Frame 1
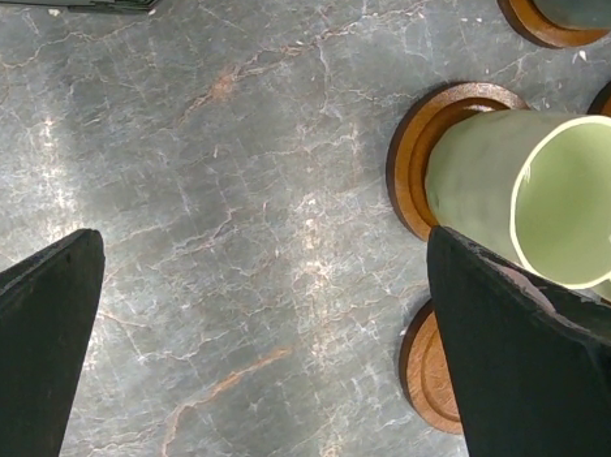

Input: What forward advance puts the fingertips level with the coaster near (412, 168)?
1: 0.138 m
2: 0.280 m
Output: 1: 0.138 m
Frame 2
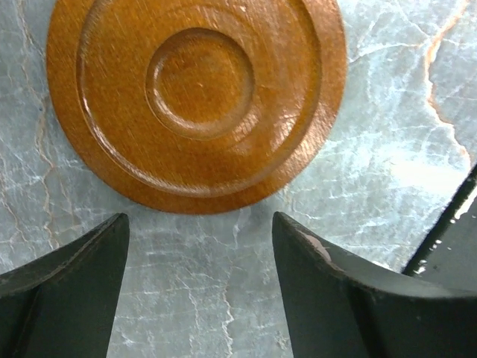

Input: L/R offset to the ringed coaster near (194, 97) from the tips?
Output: Left 0.001 m
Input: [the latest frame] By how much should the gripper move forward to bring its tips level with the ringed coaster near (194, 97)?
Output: 0.025 m
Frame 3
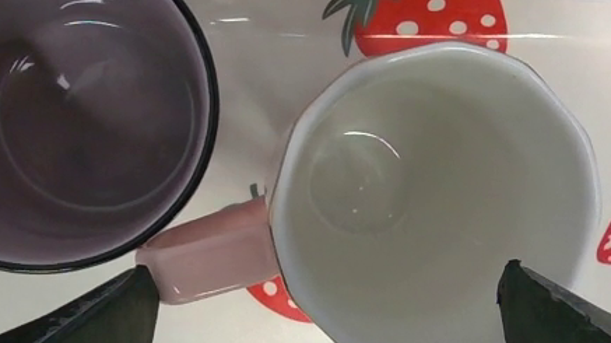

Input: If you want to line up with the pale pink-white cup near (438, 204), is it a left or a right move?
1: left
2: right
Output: 2: right
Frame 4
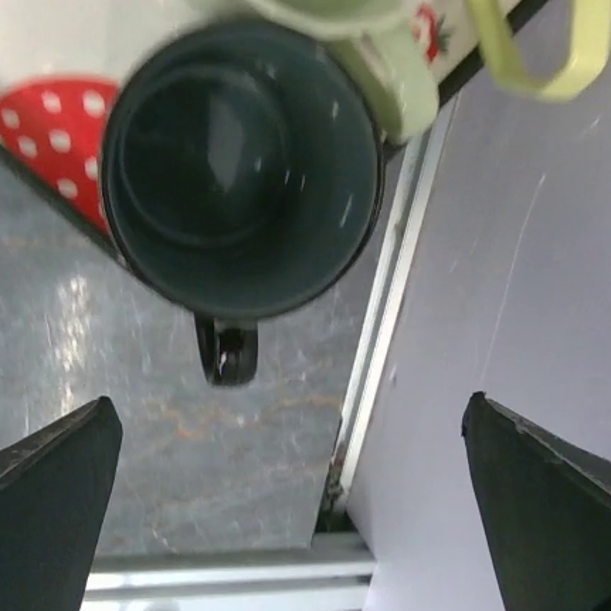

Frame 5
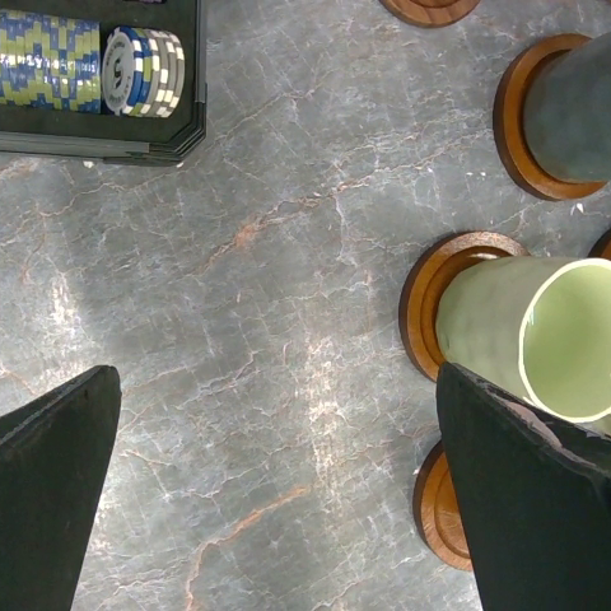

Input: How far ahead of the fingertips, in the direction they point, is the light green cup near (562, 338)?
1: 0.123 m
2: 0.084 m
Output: 1: 0.123 m
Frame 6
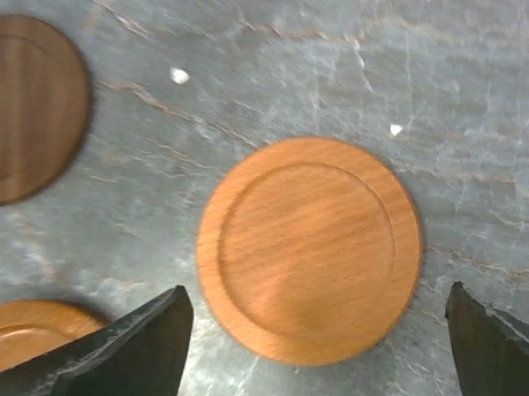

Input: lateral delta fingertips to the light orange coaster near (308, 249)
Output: Left 0.004 m
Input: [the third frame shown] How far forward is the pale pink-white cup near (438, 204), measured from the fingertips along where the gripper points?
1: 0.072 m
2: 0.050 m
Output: 2: 0.050 m
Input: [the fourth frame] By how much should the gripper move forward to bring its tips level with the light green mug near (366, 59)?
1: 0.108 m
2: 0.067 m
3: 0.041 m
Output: 1: 0.108 m
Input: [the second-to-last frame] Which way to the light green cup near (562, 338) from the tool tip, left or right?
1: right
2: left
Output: 1: right
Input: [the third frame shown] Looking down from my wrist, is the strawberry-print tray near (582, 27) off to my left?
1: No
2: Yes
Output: 1: No
